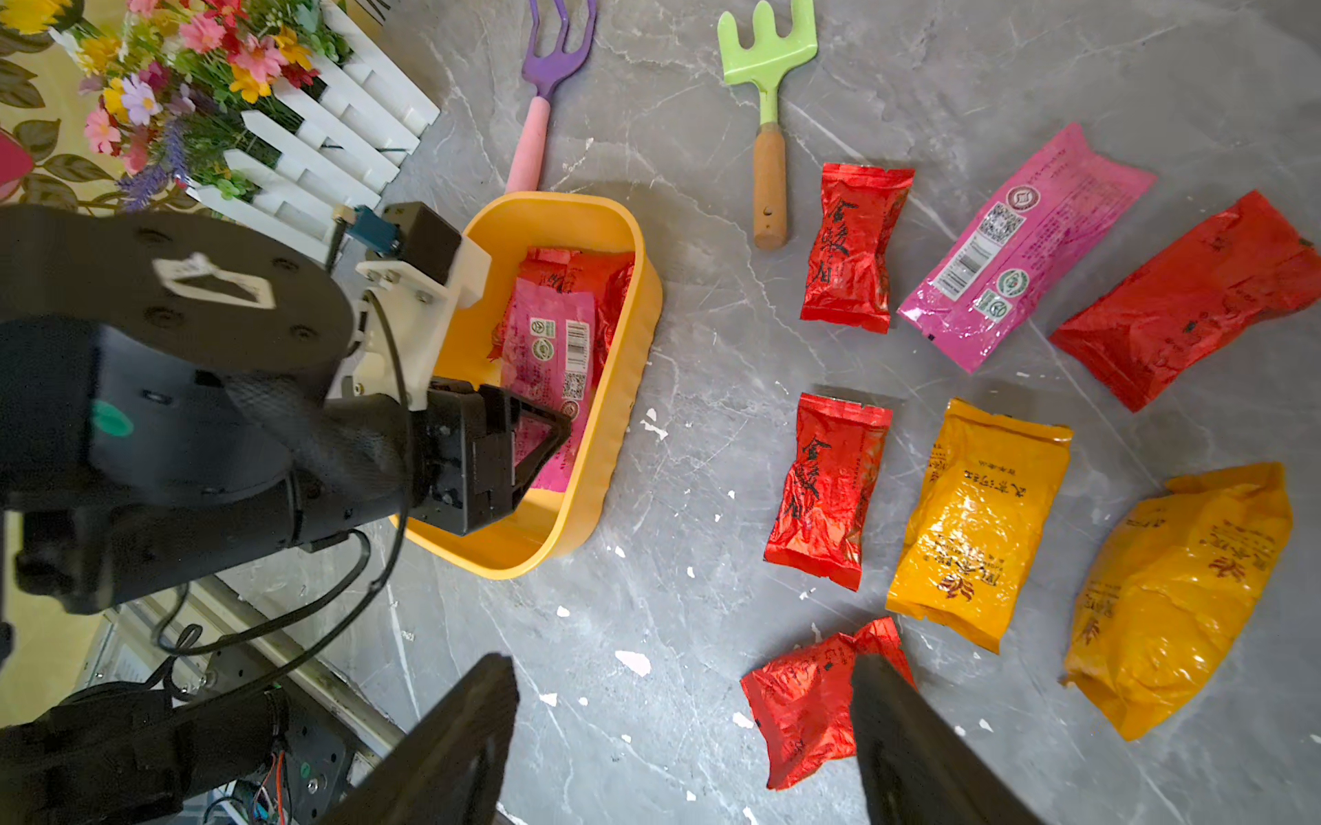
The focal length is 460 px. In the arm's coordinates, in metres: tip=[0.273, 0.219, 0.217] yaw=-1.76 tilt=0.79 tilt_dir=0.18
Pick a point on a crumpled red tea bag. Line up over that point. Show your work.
Crumpled red tea bag: at (799, 707)
Going straight down, the gripper lands at: (791, 591)
Offset right in the image ≈ 0.004 m
Offset up in the image ≈ -0.053 m
Image right, in the arm's axes = (cos(yaw), sin(yaw)) = (cos(-1.76), sin(-1.76)) = (-0.188, -0.982)
Image up, in the arm's axes = (-sin(yaw), cos(yaw)) = (0.982, -0.188)
Move = offset right × image right + offset up × image up = 0.004 × (-0.188, -0.982) + (-0.053) × (0.982, -0.188) = (-0.053, 0.006) m
Goal = tip + move = (0.273, 0.219) + (-0.053, 0.006) = (0.220, 0.225) m
Length of the move = √((-0.053)² + 0.006²) = 0.053 m
Already lined up (within 0.02 m)? 0.053 ≥ 0.02, so no
